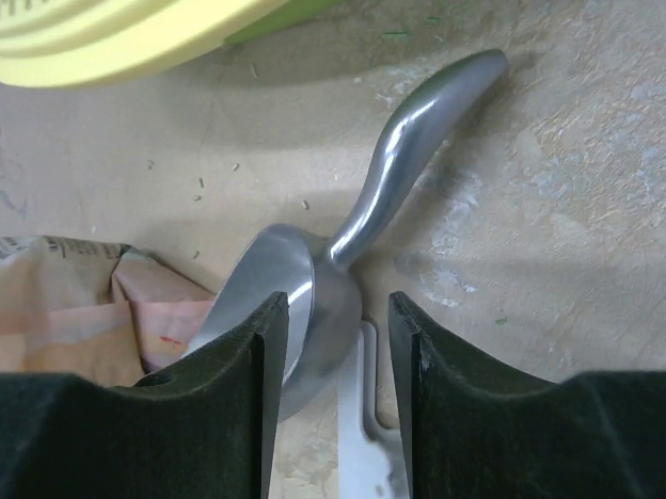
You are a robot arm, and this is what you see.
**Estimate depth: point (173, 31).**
About 4.9 in.

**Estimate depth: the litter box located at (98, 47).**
About 5.8 in.

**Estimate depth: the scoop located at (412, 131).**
About 5.4 in.

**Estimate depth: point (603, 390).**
About 1.3 in.

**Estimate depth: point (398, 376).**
About 4.8 in.

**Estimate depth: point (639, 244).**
About 5.4 in.

